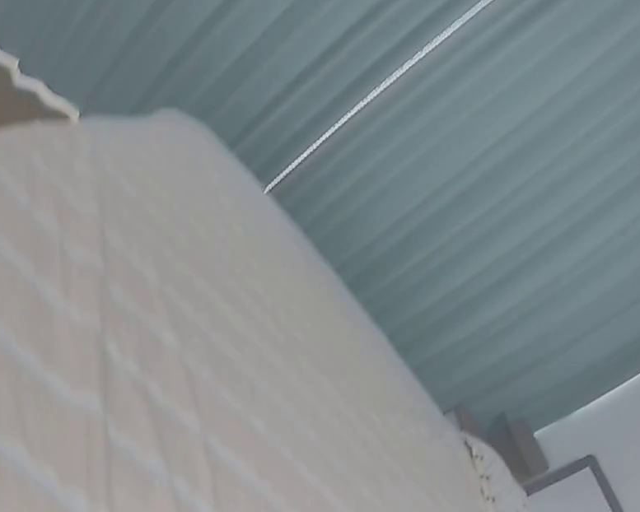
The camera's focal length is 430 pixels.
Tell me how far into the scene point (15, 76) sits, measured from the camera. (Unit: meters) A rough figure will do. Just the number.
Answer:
1.53
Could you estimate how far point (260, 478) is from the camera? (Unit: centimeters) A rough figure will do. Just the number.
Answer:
41
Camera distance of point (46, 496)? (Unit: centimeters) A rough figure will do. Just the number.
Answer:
20
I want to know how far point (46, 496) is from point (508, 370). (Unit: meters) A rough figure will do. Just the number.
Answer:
2.05
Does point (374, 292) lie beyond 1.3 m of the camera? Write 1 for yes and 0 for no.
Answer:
1
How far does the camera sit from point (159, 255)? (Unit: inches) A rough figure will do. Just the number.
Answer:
21
